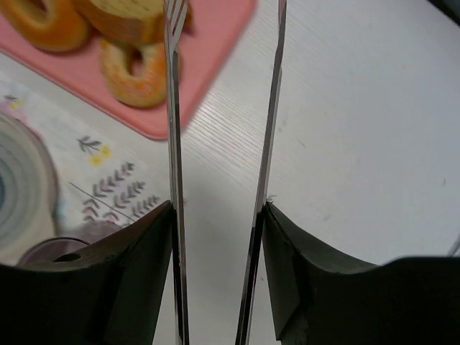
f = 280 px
### Relative to the flowered placemat at (106, 183), is steering to the left a move away from or toward it?
Toward

### Should the operator aim the camera further right or left to push the orange donut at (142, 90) out of the frame sooner?
Right

### If the gripper's lateral error is its position minus the orange donut's, with rightward positive in the camera view, is that error positive or negative?
Positive

